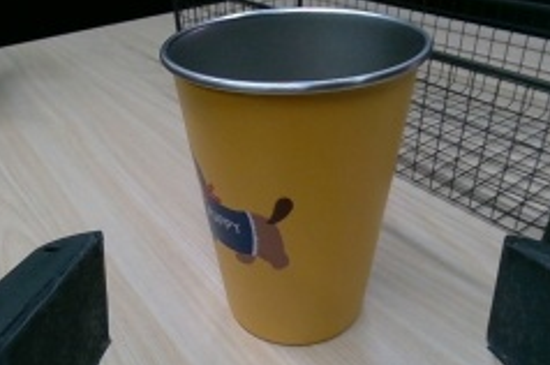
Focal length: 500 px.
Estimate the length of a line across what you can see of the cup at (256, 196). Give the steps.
Real size ≈ 11.8 cm
Opposite edges: (229, 298), (307, 8)
Size in the image = √((307 − 229)² + (298 − 8)²) = 300 px
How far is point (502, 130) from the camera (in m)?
0.342
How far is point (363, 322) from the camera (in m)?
0.211
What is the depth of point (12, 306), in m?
0.069
